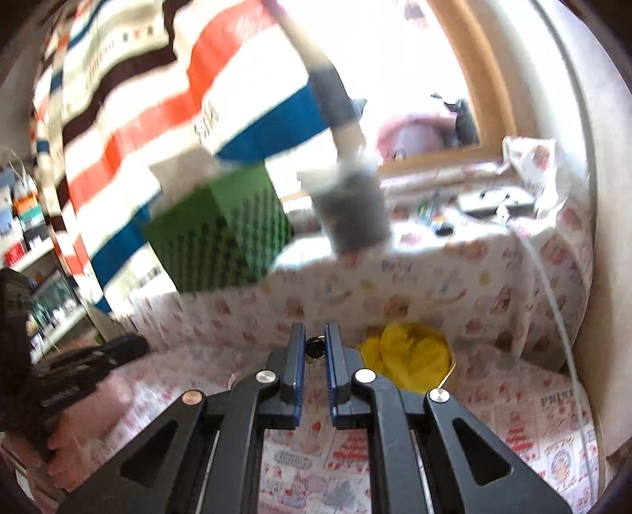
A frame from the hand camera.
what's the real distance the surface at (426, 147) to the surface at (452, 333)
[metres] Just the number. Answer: 0.288
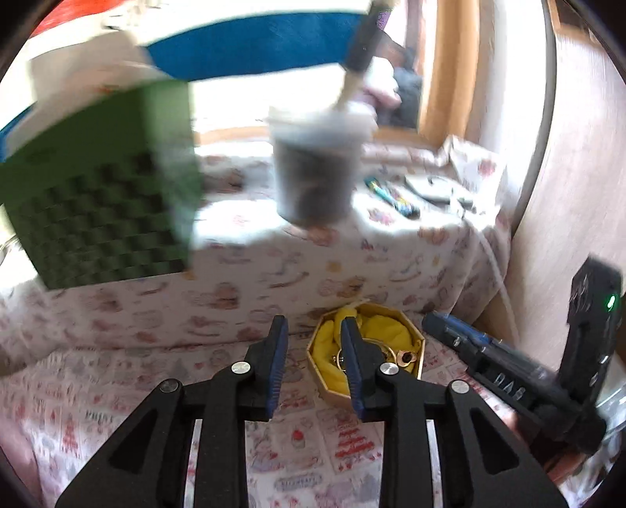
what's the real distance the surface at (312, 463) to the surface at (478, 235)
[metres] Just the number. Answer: 0.295
